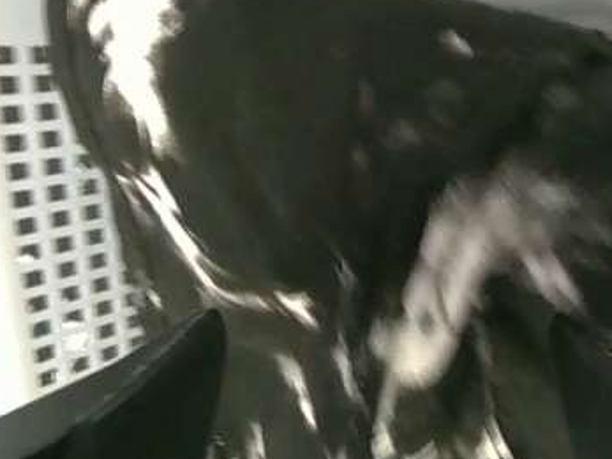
Prompt: Between the surface at (328, 55) and the surface at (36, 131), which is further from where the shot was taken?
Response: The surface at (36, 131)

Prompt: How far does the surface at (561, 112) lie from the point of view of this shot (centimetres)?
Response: 15 centimetres

Prompt: Is the surface at (470, 269) set back farther from the camera than the surface at (163, 389)? Return a boolean.
Response: True

Prompt: Using depth, how far is the surface at (328, 55) from the surface at (163, 389) (centimetres)?
Response: 9 centimetres

